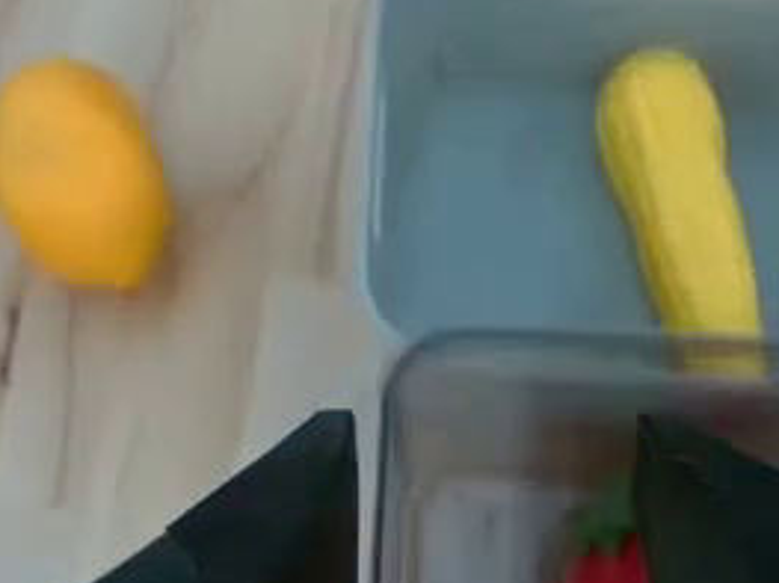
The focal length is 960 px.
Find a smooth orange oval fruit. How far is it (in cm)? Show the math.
Location: (66, 155)
Edge pixels: (26, 68), (128, 288)
Size in the image = √((128 − 26)² + (288 − 68)²) = 242 px
Actual size ≈ 7.3 cm
Distance from the camera = focal length × actual size ÷ size in the image = 960 × 7.3 ÷ 242 = 29.0 cm
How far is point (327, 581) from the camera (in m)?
0.082
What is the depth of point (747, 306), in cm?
29.8
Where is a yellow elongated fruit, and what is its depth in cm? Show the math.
Location: (659, 116)
Edge pixels: (624, 210), (732, 187)
Size in the image = √((732 − 624)² + (210 − 187)²) = 110 px
Actual size ≈ 3.4 cm
Distance from the camera = focal length × actual size ÷ size in the image = 960 × 3.4 ÷ 110 = 29.7 cm
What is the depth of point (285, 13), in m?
0.367
